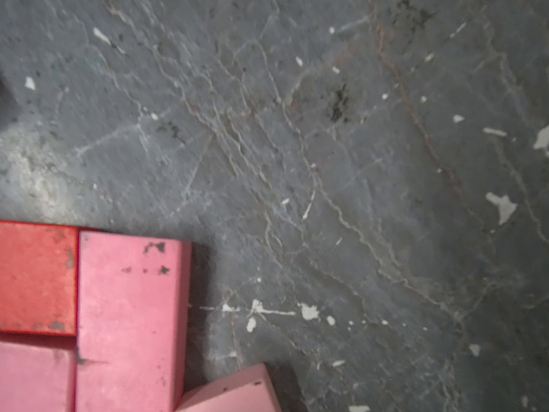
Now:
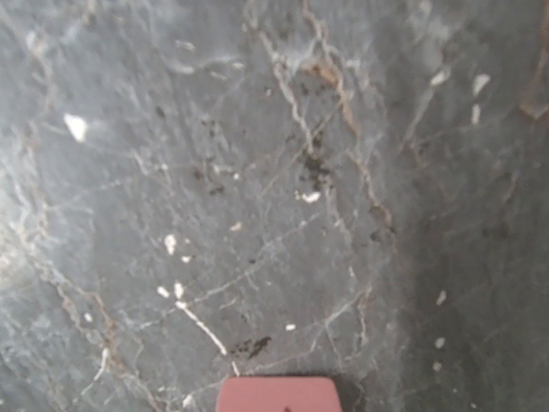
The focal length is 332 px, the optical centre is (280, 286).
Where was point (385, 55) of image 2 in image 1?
out of view
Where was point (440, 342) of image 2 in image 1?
out of view
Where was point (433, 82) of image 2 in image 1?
out of view
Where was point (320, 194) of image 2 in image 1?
out of view
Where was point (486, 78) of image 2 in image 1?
out of view
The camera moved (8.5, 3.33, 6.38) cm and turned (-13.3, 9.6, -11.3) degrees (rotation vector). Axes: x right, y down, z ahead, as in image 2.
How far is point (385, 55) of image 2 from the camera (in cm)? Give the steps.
Match in image 1: out of view, so can't triangulate
Depth ≈ 7.1 cm
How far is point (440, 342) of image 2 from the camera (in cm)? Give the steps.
Match in image 1: out of view, so can't triangulate
Depth ≈ 9.8 cm
